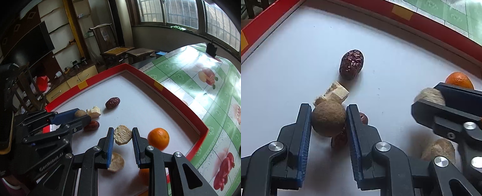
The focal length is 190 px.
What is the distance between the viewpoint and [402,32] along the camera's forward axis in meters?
0.222

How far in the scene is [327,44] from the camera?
18.9 cm

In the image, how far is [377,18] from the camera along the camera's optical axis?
8.83 inches

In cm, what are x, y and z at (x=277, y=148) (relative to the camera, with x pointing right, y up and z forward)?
(-3.6, -2.4, 7.8)

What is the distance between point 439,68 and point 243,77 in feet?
0.667

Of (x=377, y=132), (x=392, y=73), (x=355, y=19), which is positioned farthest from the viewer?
(x=355, y=19)

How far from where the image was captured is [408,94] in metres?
0.179

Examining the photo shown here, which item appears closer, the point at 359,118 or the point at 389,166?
the point at 389,166

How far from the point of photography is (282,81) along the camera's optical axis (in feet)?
0.521

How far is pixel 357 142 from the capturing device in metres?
0.092

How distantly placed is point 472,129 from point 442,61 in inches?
5.35

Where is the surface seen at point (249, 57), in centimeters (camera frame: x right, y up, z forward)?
(-10.8, 3.7, 16.2)

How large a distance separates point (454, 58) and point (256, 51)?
0.228 meters

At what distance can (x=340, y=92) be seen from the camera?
0.451 feet

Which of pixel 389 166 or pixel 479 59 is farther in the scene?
pixel 479 59

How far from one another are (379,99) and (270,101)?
92mm

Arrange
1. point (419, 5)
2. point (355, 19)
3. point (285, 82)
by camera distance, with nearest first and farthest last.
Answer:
point (285, 82) → point (355, 19) → point (419, 5)

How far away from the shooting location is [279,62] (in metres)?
0.167

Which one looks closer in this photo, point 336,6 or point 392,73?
point 392,73

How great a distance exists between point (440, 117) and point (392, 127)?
0.048 meters

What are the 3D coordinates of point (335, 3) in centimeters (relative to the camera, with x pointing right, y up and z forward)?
(-3.0, 12.0, 22.4)

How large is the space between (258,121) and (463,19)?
0.337 metres

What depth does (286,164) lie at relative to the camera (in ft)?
0.251
